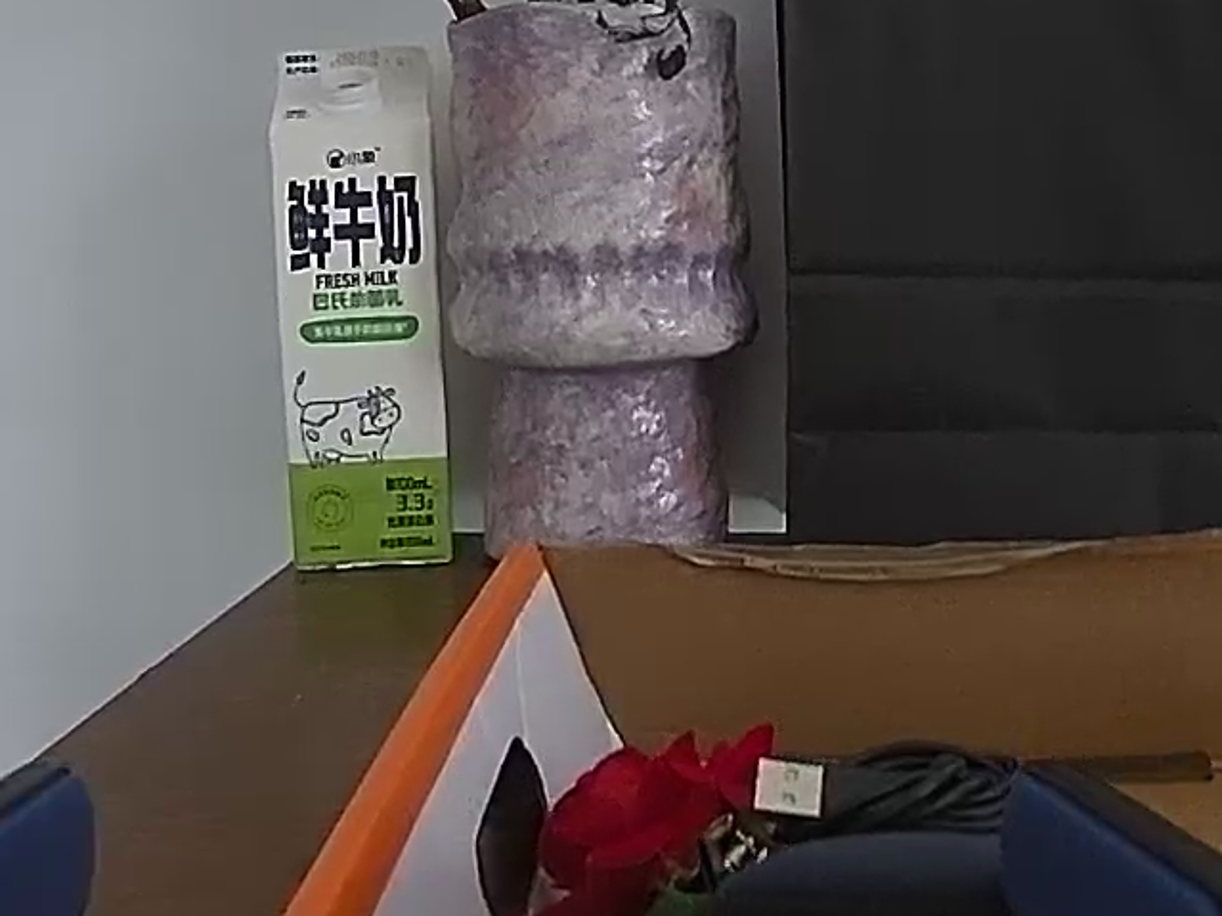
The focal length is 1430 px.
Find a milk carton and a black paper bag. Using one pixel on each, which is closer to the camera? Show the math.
Milk carton: pixel (354, 113), depth ≈ 61.2 cm
Black paper bag: pixel (1077, 44), depth ≈ 53.9 cm
Depths: 53.9 < 61.2
Answer: black paper bag
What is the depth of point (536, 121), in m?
0.568
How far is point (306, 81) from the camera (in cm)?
62.7
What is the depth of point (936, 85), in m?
0.552
